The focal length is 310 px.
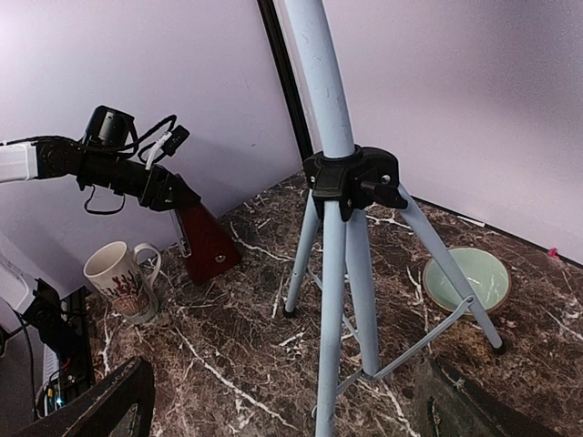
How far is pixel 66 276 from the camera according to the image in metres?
0.636

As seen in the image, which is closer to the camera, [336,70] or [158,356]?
[336,70]

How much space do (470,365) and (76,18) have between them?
36.37 inches

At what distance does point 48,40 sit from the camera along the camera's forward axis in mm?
455

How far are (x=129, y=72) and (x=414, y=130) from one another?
0.620m

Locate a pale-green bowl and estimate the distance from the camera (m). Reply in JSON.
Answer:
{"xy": [486, 274], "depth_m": 0.360}

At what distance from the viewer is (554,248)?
0.398 metres

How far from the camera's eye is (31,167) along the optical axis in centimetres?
35.1

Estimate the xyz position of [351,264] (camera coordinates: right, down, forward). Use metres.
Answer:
(0.049, 0.032, 0.220)

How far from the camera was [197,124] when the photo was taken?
720 millimetres

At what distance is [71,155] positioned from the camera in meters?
0.384

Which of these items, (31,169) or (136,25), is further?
(136,25)

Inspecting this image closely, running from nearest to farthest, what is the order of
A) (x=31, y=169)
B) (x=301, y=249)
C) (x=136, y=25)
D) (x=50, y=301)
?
(x=301, y=249) < (x=31, y=169) < (x=50, y=301) < (x=136, y=25)

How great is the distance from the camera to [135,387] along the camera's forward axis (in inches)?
3.19

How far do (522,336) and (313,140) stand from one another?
0.730 m

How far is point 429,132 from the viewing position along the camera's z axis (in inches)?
21.22

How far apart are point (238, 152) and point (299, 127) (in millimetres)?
196

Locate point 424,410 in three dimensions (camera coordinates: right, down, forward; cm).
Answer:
(4.8, 6.4, 8.4)
